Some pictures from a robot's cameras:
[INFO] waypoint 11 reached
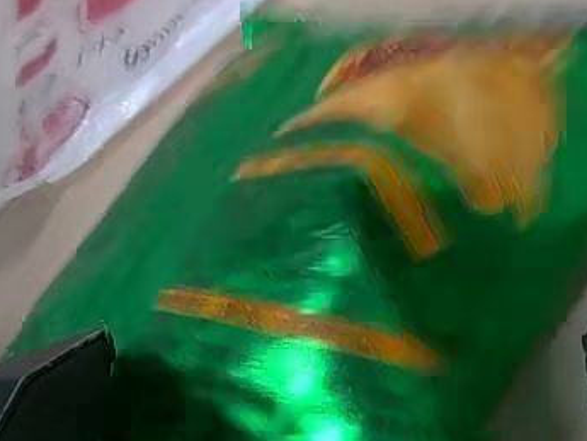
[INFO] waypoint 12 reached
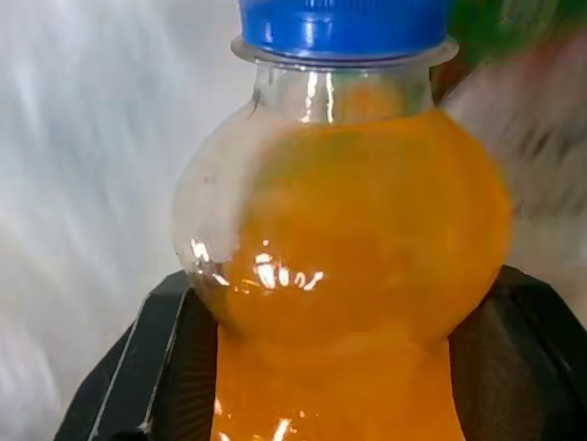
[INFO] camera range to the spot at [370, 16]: 61 mm
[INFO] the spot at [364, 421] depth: 84 mm
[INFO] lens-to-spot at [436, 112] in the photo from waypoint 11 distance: 111 mm
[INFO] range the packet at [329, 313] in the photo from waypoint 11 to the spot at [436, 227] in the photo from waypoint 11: 23 mm
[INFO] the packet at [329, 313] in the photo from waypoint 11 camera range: 89 mm
